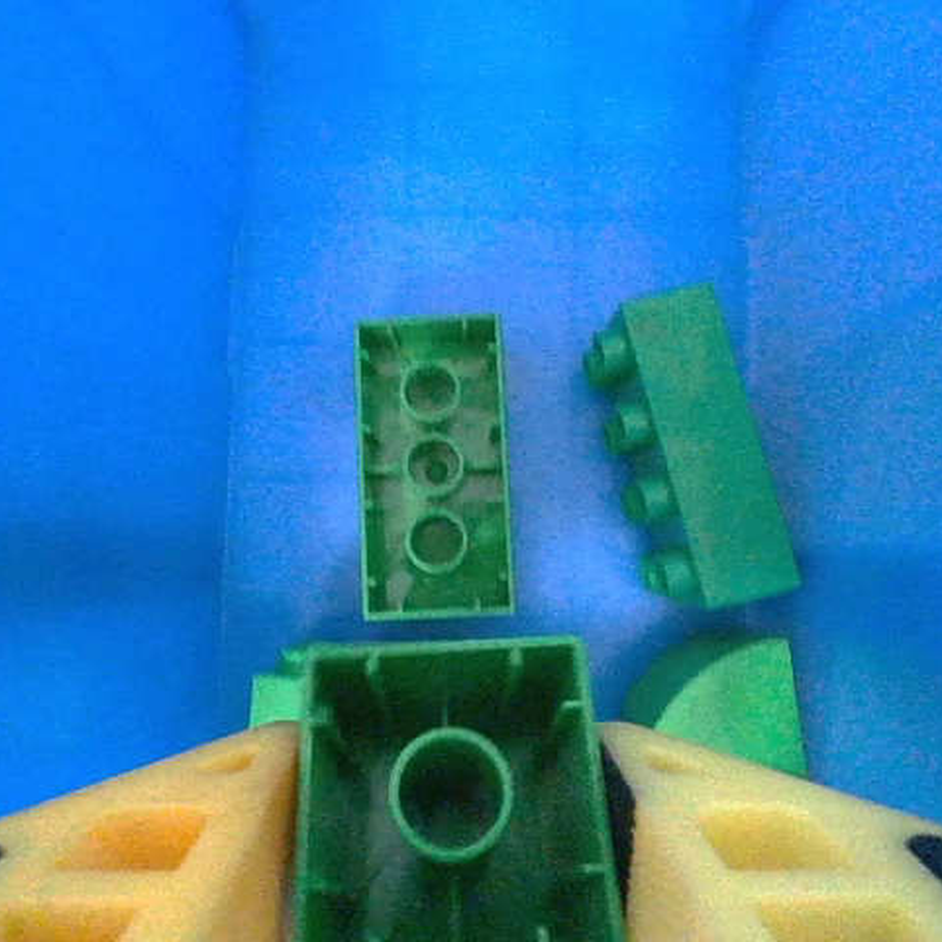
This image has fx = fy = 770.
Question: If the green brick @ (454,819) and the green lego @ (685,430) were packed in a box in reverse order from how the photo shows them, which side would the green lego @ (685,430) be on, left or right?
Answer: left

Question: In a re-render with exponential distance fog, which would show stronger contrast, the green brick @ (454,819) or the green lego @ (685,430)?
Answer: the green brick

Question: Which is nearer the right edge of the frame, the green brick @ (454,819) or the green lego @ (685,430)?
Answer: the green lego

